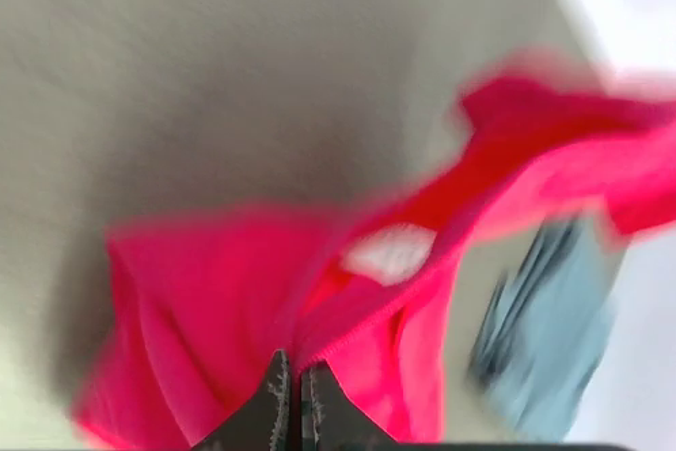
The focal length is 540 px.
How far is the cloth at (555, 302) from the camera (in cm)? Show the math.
True size ≈ 23.6 cm
Endpoints: (509, 426), (585, 225)
Apparent size = √((585 - 509)² + (426 - 225)²) = 215 px
Distance = focal length · true size / apparent size = 540 · 23.6 / 215 = 59.3 cm
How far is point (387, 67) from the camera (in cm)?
38.6
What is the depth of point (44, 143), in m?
0.255
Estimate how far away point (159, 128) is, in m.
0.290
